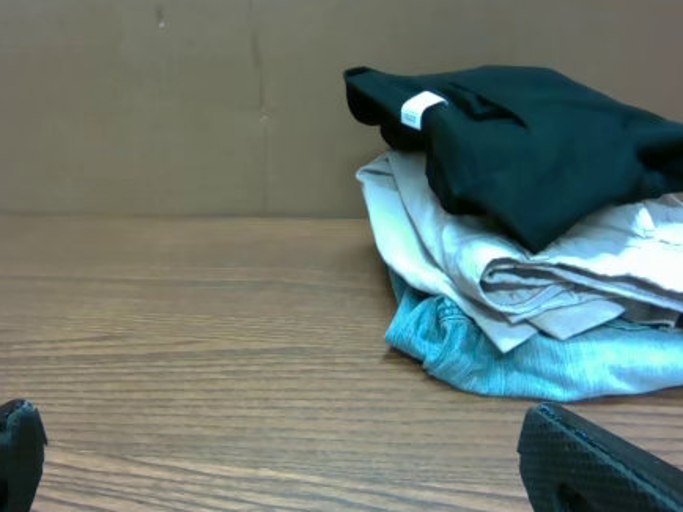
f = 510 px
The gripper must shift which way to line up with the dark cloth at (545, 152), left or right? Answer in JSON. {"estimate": "right"}
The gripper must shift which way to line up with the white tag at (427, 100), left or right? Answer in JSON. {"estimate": "right"}
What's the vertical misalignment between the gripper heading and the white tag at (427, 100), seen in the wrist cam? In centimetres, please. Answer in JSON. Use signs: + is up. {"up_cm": 1.0}
